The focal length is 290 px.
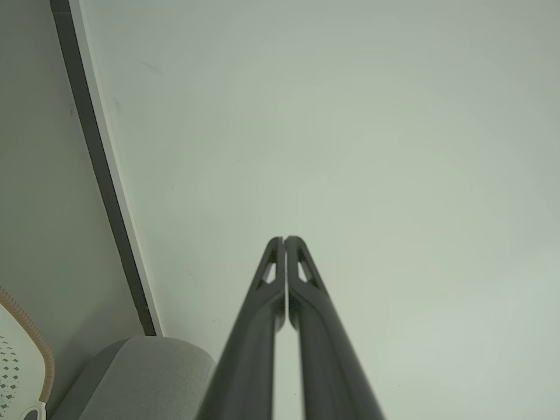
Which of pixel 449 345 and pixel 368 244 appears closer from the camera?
pixel 368 244

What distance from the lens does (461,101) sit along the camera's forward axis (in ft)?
2.035

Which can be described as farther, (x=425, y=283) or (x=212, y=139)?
(x=425, y=283)

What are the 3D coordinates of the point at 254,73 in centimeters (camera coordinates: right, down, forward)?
(-5.5, -29.1, 61.6)

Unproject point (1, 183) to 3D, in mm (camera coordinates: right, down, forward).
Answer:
(-487, -47, 474)

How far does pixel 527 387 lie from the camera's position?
1.027 meters

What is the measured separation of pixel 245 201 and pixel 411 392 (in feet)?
3.291

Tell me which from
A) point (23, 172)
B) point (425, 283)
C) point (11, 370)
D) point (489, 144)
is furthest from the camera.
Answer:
point (425, 283)

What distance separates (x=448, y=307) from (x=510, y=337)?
0.288 m

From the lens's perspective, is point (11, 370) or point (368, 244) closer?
point (11, 370)

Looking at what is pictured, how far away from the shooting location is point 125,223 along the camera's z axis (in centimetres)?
76.6

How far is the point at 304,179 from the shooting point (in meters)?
0.712

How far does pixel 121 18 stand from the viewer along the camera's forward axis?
22.72 inches

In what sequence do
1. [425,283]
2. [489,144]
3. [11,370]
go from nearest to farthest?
[11,370] < [489,144] < [425,283]

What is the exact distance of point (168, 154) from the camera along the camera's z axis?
27.41 inches

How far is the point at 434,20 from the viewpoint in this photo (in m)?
0.562

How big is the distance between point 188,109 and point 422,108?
1.713ft

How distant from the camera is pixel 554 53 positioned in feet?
1.860

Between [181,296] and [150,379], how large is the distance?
0.305 meters

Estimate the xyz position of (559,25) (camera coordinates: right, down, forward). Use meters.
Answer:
(0.561, -0.373, 0.546)

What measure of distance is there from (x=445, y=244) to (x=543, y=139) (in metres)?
0.329

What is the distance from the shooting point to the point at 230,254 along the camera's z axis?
814 millimetres

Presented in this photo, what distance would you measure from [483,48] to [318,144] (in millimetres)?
384
